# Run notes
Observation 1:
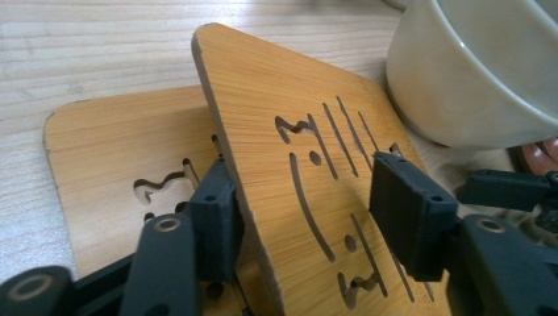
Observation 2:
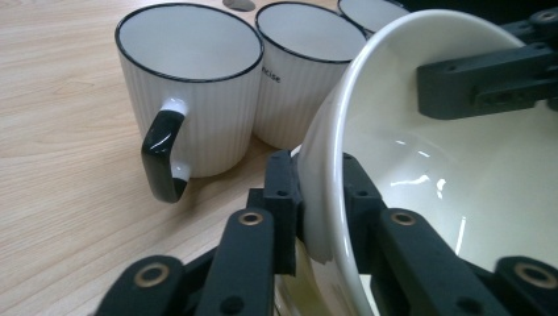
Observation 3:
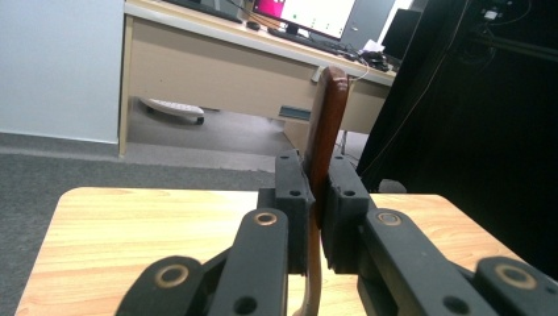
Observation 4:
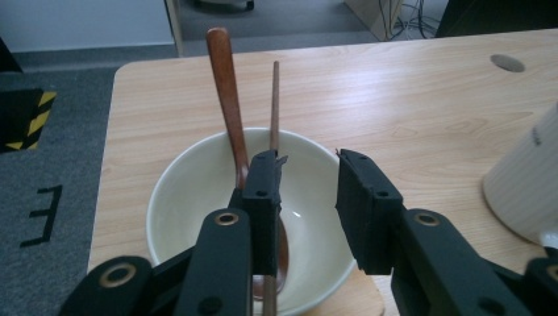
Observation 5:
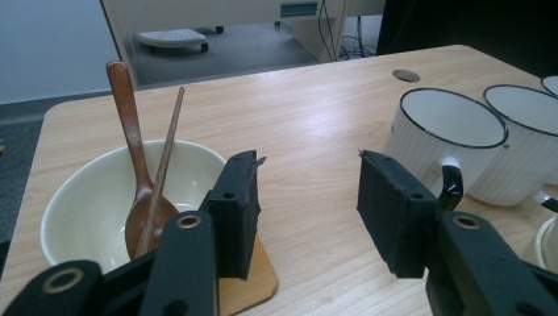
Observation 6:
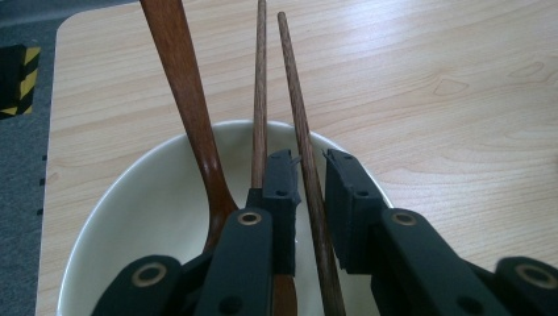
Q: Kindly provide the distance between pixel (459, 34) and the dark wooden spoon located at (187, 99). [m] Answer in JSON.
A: {"value_m": 0.256}
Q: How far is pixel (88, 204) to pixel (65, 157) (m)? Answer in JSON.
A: {"value_m": 0.044}
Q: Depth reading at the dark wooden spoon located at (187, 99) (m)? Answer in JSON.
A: {"value_m": 0.117}
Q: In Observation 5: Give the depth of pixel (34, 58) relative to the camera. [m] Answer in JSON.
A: {"value_m": 1.178}
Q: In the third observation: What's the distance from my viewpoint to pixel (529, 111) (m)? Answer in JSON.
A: {"value_m": 1.212}
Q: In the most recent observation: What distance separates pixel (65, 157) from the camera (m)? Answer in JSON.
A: {"value_m": 0.196}
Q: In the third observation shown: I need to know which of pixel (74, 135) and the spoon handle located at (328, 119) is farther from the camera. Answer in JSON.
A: {"value": "pixel (74, 135)"}
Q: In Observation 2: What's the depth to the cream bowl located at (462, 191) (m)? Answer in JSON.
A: {"value_m": 0.161}
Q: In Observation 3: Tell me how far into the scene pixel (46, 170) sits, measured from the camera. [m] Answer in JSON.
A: {"value_m": 1.194}
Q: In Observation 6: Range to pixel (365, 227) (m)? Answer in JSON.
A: {"value_m": 0.077}
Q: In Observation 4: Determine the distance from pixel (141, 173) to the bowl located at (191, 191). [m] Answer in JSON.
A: {"value_m": 0.090}
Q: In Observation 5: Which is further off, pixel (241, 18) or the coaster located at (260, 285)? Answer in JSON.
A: {"value": "pixel (241, 18)"}
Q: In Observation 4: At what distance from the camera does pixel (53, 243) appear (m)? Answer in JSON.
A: {"value_m": 0.802}
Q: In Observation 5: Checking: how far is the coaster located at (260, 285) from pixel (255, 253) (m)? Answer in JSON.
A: {"value_m": 0.026}
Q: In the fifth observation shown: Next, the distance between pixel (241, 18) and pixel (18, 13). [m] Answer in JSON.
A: {"value_m": 0.878}
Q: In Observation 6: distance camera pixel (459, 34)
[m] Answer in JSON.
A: {"value_m": 0.253}
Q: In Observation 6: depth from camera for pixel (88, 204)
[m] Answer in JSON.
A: {"value_m": 0.180}
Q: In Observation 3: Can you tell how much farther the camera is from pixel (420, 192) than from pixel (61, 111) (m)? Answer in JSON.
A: {"value_m": 0.437}
